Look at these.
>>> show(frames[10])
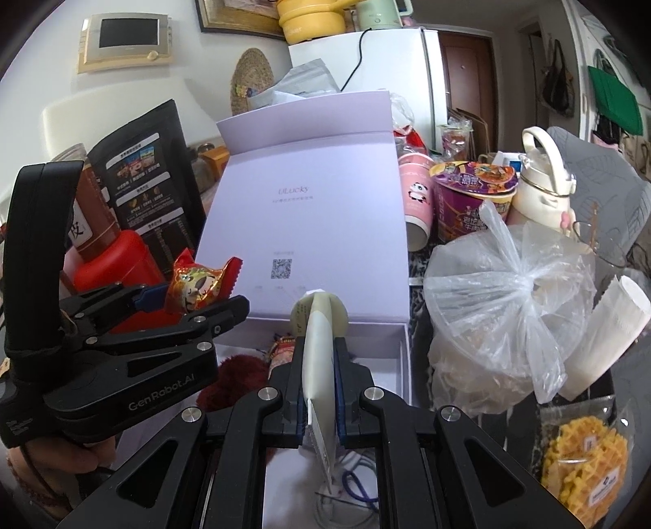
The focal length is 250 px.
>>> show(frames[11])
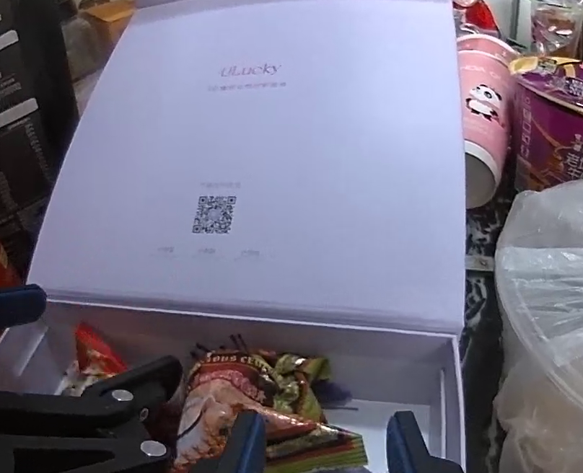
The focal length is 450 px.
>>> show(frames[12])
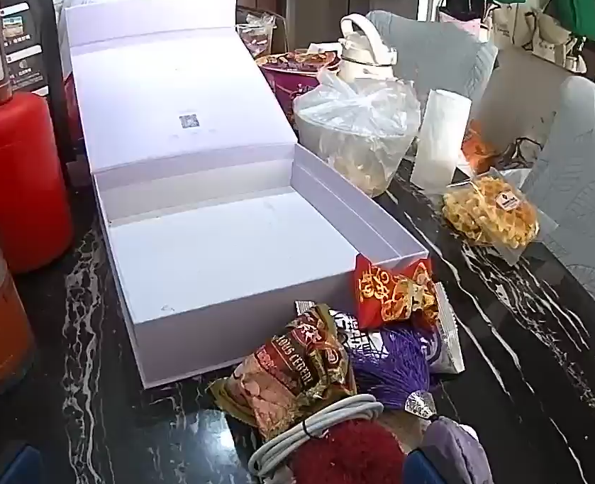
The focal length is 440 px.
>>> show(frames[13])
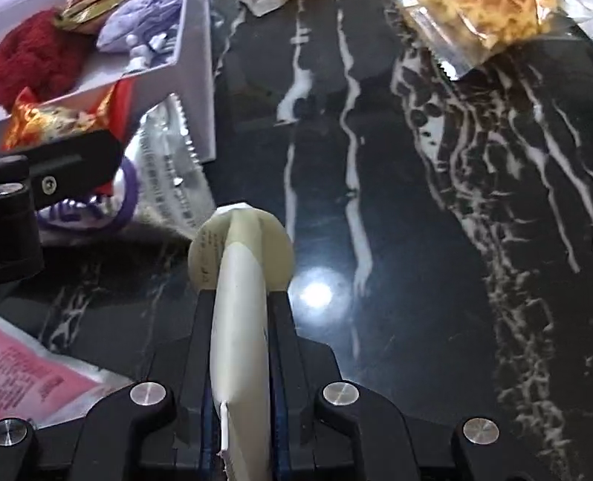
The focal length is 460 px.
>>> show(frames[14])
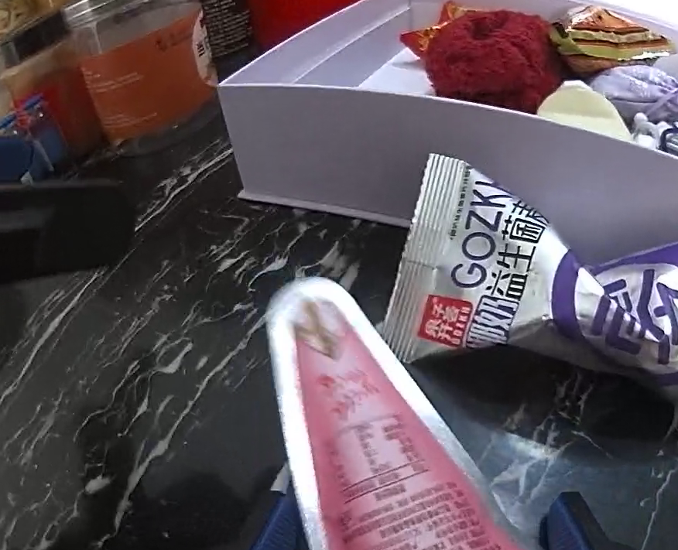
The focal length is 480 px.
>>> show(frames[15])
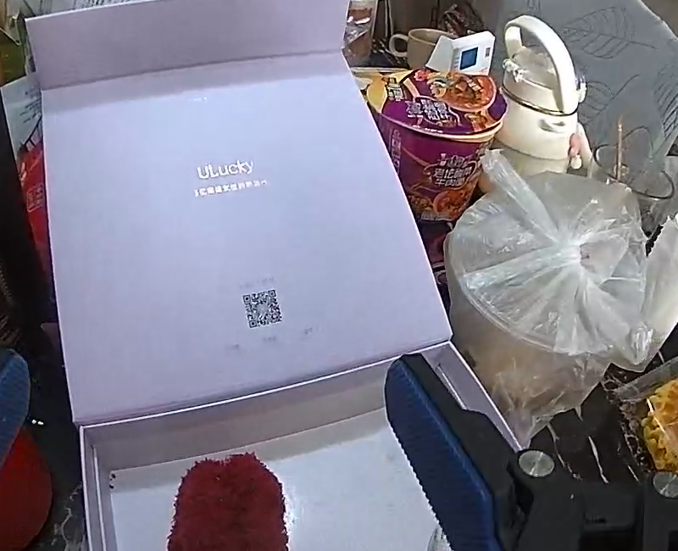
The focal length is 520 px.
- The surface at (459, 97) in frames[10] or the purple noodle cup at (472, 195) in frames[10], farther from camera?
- The surface at (459, 97) in frames[10].
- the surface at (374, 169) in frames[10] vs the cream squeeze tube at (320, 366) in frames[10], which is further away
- The surface at (374, 169) in frames[10].
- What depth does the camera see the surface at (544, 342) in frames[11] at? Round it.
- 12 centimetres.
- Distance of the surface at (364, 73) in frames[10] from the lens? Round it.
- 59 centimetres.
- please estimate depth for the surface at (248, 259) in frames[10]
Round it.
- 24 centimetres.
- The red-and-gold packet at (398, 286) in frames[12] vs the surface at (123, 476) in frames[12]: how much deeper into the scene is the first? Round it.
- 7 centimetres.
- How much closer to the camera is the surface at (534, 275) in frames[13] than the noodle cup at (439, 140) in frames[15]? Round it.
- 27 centimetres.
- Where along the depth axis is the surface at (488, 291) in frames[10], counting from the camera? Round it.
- 14 centimetres.
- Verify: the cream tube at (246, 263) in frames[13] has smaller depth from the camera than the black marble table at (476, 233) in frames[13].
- Yes.
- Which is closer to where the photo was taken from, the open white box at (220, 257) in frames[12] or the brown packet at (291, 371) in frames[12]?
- The brown packet.
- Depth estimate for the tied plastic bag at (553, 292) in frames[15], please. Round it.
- 30 centimetres.
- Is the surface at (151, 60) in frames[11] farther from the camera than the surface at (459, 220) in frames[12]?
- No.
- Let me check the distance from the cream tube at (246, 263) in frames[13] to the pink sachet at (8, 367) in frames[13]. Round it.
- 12 centimetres.
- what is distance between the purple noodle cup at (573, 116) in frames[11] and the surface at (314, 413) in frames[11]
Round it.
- 24 centimetres.
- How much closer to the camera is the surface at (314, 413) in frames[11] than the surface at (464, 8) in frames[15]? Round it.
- 219 centimetres.
